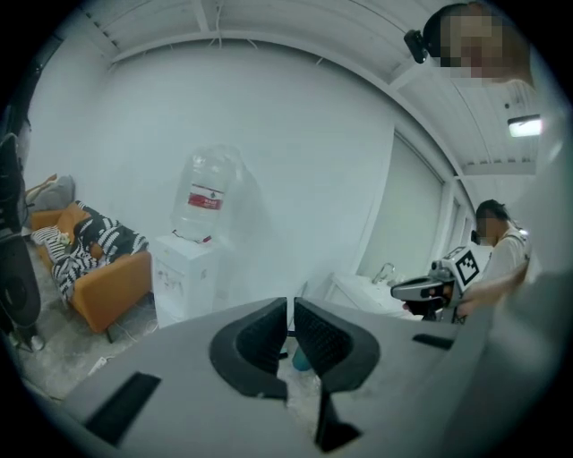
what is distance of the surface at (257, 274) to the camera 101.8 centimeters
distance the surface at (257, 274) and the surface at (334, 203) 82.2 centimeters
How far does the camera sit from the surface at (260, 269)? 101.4 centimeters
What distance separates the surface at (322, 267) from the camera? 109.6 centimeters
